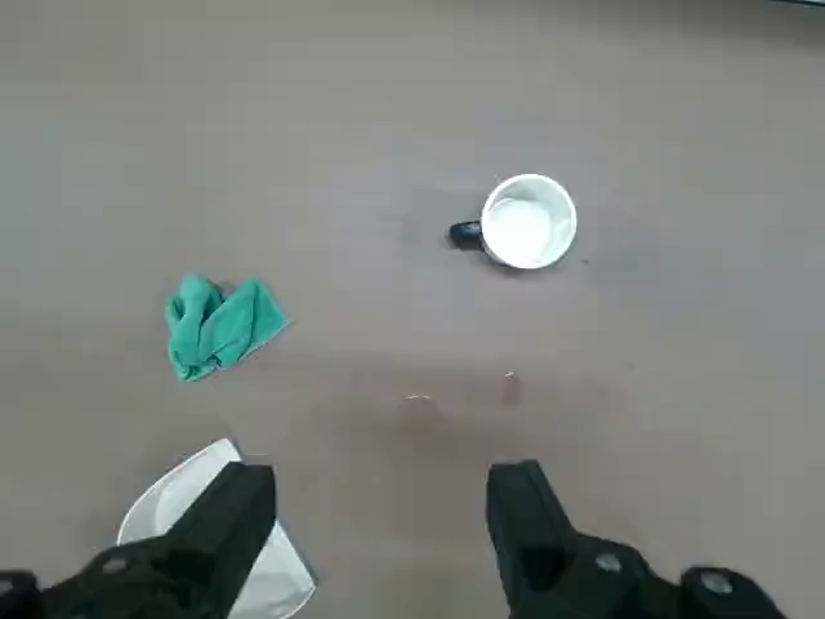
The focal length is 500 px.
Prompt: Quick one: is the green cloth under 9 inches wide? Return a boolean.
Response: true

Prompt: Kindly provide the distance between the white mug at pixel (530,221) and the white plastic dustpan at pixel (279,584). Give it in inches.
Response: around 21.5 inches

